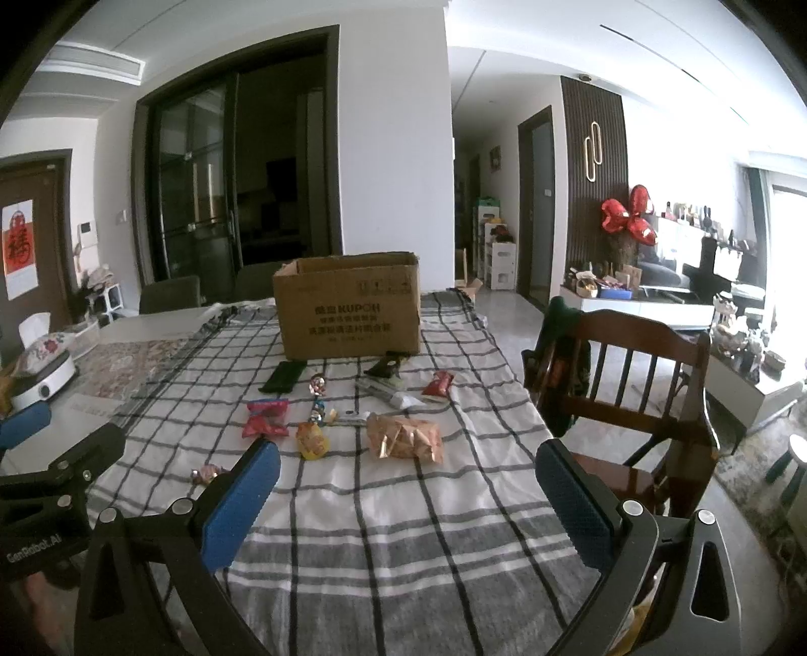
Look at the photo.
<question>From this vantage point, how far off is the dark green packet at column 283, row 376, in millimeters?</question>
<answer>It's 445 millimeters away.</answer>
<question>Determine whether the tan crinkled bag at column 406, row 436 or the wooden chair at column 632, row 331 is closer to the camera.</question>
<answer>The tan crinkled bag, it seems.</answer>
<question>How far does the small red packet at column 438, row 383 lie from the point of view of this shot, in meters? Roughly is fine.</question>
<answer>Maybe 0.40 meters.</answer>
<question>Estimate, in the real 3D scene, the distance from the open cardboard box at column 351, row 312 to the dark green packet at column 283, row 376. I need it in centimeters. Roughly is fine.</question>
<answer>Approximately 14 centimeters.</answer>
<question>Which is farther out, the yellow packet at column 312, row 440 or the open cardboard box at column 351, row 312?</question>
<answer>The open cardboard box lies farther out.</answer>
